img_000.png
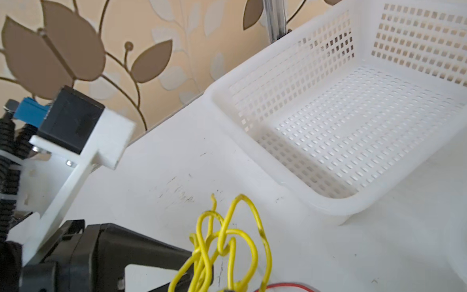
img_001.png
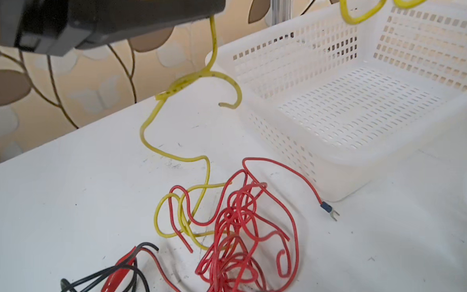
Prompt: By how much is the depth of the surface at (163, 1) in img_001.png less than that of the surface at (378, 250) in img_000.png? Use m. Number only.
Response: 0.174

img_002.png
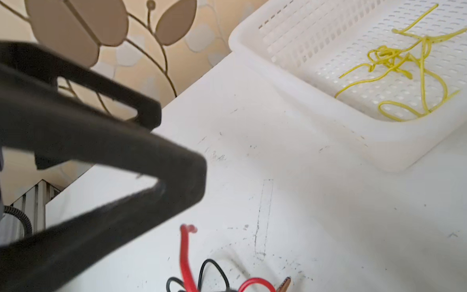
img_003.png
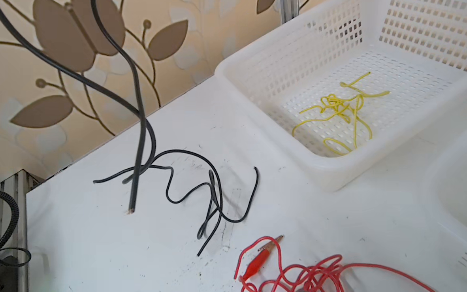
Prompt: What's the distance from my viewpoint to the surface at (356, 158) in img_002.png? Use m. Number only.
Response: 0.293

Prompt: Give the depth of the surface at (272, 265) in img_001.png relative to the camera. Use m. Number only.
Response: 0.257

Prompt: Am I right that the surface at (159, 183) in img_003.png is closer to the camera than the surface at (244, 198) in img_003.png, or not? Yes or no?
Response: no

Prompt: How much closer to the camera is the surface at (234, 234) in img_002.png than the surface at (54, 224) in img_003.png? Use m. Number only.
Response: 0.137

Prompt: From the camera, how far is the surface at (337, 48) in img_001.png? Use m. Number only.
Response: 0.479

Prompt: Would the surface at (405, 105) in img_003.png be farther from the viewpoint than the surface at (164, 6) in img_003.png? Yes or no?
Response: no

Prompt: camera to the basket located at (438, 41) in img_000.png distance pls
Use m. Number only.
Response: 0.405

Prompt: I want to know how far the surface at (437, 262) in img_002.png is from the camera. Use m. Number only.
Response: 0.213

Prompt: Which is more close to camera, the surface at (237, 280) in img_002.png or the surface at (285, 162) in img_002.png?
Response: surface at (237, 280) in img_002.png

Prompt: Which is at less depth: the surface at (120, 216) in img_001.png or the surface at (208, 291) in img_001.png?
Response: surface at (208, 291) in img_001.png

